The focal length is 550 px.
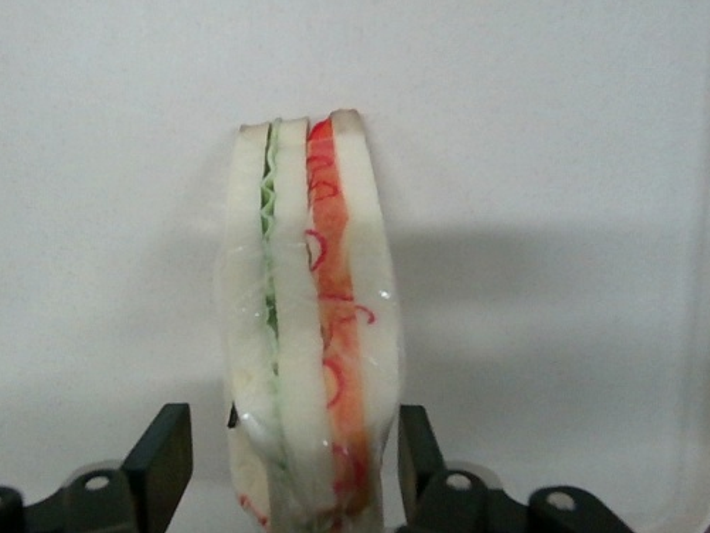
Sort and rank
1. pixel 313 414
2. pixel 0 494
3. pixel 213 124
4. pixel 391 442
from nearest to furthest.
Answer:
pixel 0 494
pixel 313 414
pixel 213 124
pixel 391 442

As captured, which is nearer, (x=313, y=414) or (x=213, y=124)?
(x=313, y=414)

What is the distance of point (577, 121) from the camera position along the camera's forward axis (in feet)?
0.71

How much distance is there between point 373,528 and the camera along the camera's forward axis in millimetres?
142

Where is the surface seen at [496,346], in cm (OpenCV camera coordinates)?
(5.9, 3.4, 23.4)

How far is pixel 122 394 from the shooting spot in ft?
0.74

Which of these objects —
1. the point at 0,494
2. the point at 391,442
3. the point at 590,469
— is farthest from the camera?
the point at 590,469

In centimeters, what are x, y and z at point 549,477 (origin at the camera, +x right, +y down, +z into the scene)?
(8.6, 9.4, 24.9)

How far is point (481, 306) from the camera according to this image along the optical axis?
0.23m

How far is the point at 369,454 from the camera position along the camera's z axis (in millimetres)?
142

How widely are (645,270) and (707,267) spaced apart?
0.03m

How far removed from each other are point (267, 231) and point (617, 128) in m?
0.15

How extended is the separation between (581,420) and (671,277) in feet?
0.24

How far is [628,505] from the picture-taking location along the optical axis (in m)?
0.26

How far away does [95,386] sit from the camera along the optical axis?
22.5 cm

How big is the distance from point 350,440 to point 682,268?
0.17m

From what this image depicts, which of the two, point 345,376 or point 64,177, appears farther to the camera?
point 64,177

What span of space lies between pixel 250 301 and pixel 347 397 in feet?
0.13

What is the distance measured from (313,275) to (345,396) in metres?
0.04

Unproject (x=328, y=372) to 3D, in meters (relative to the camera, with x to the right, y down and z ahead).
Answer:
(-0.007, 0.028, 0.148)

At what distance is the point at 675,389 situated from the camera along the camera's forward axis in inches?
9.64

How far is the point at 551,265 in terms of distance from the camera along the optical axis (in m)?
0.23

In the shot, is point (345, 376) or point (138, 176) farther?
point (138, 176)
